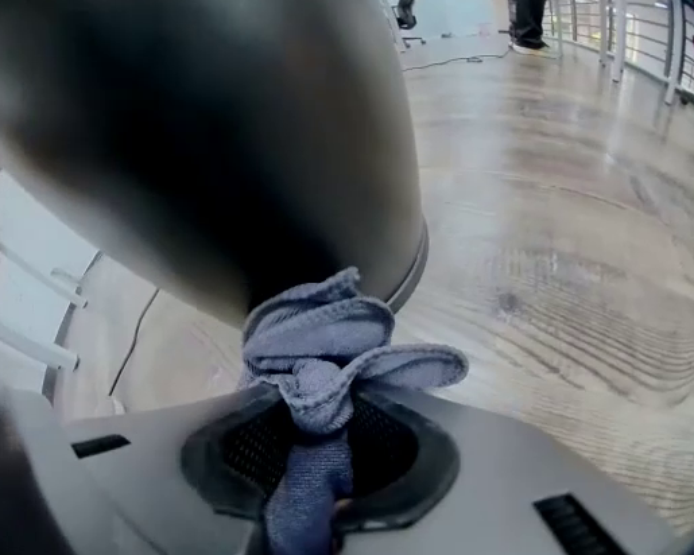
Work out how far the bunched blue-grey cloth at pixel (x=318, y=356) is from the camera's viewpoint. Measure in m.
0.095 m
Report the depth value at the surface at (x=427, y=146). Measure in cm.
25.1 cm
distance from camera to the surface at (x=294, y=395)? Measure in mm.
78 mm
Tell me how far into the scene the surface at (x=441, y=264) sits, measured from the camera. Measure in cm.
15.4 cm
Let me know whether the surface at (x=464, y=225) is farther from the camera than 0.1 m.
yes
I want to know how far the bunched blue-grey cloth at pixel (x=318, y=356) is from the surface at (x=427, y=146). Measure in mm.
301 mm
